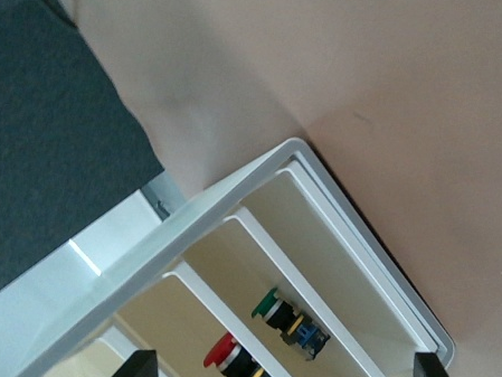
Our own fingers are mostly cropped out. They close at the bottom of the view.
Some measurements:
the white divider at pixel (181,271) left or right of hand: Left
